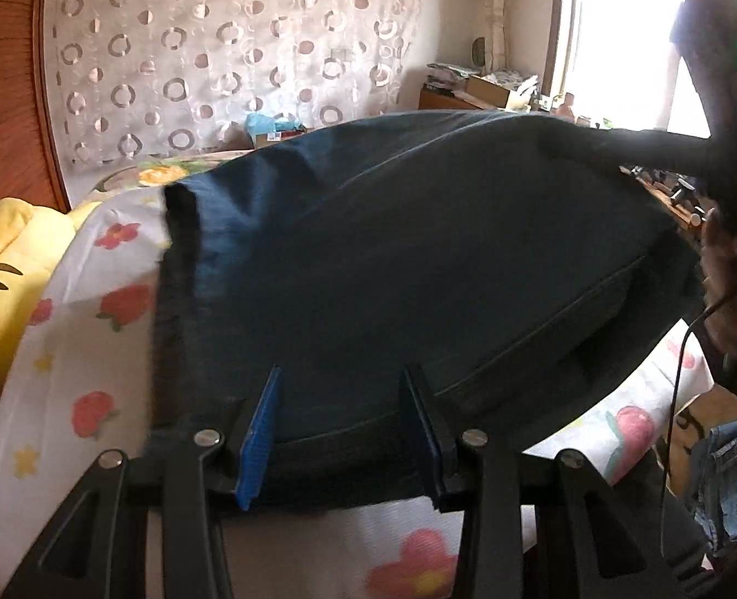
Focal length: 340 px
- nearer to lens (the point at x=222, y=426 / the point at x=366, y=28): The point at x=222, y=426.
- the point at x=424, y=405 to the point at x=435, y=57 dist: 250 cm.
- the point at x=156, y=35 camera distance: 111 cm.
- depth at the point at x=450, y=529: 13 cm.
